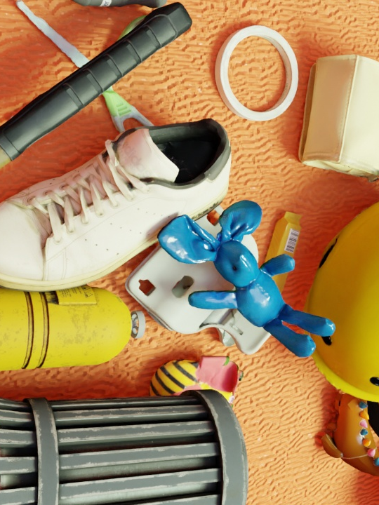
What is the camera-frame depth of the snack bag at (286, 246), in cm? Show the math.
Edges: (299, 215), (279, 289)
True span parallel to the image plane ~ 8.4 cm
Span in the image = sqrt((299 - 279)**2 + (289 - 215)**2) = 77 px
Focal length ~ 640 px
Distance = focal length * true span / span in the image = 640 * 8.4 / 77 = 69.8 cm
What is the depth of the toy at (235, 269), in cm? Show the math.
Edges: (224, 210), (312, 354)
True span parallel to the image plane ~ 15.6 cm
Span in the image = sqrt((312 - 224)**2 + (354 - 210)**2) = 169 px
Distance = focal length * true span / span in the image = 640 * 15.6 / 169 = 59.1 cm
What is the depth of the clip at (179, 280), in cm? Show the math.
Edges: (151, 251), (253, 353)
True span parallel to the image plane ~ 14.4 cm
Span in the image = sqrt((253 - 151)**2 + (353 - 251)**2) = 144 px
Distance = focal length * true span / span in the image = 640 * 14.4 / 144 = 64.0 cm
